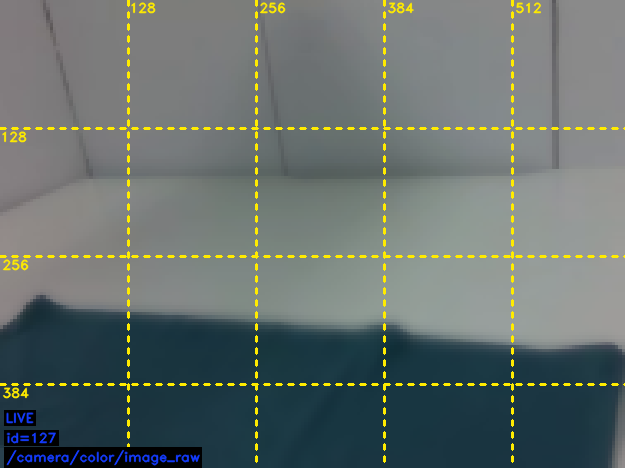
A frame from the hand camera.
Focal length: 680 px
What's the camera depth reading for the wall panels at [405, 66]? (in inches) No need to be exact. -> 35
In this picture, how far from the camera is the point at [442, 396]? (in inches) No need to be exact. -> 18
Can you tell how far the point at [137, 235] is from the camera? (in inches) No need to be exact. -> 35
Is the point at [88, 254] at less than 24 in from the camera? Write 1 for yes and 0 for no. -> 0
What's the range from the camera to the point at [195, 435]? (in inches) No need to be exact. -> 18
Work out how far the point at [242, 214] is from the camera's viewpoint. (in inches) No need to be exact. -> 36
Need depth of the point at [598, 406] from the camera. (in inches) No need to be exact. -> 17
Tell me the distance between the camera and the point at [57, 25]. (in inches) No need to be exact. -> 43
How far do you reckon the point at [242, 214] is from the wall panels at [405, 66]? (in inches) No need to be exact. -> 11
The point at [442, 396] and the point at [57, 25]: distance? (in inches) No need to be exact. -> 36
